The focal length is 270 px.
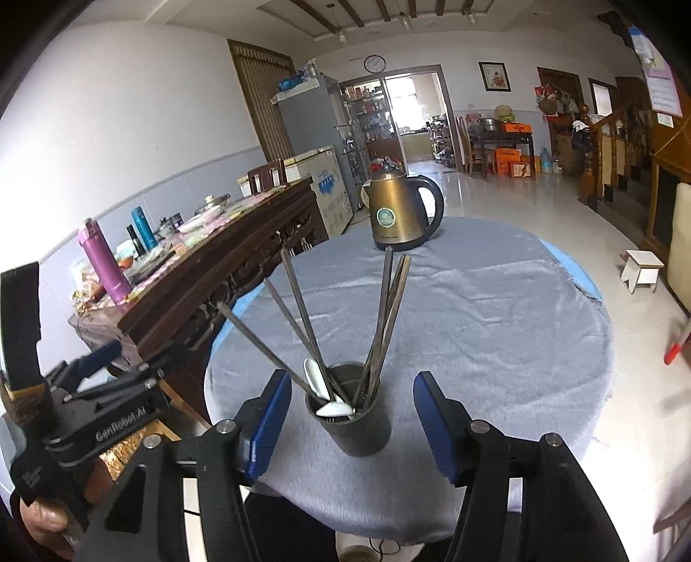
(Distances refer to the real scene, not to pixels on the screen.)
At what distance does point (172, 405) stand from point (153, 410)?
5.292 feet

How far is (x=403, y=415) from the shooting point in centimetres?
32.5

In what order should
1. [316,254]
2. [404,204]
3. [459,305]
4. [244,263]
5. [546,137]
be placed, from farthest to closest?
1. [546,137]
2. [316,254]
3. [244,263]
4. [404,204]
5. [459,305]

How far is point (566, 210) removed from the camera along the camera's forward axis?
6.441 feet

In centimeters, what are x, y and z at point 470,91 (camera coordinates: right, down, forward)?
(200.3, -353.1, 298.6)

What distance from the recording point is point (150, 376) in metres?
0.13

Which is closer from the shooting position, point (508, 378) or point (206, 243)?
point (508, 378)

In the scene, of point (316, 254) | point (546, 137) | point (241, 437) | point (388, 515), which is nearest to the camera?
point (241, 437)

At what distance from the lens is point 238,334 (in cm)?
56.0

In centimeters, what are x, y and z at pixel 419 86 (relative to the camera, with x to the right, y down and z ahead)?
(118.8, -376.5, 330.1)

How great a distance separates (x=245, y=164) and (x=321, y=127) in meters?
1.08

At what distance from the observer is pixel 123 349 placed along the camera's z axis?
453 millimetres

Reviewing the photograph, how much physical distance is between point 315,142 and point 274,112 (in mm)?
645

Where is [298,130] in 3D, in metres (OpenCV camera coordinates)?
(-0.611, -2.055, 2.595)

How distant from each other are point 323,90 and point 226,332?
296.1 cm

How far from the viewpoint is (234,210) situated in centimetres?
84.5

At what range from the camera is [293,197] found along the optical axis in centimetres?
95.9

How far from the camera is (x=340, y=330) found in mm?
498

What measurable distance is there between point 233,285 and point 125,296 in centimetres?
30.7

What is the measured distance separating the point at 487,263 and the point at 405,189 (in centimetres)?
27.2

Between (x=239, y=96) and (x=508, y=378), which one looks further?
(x=239, y=96)

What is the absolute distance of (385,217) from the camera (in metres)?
0.65
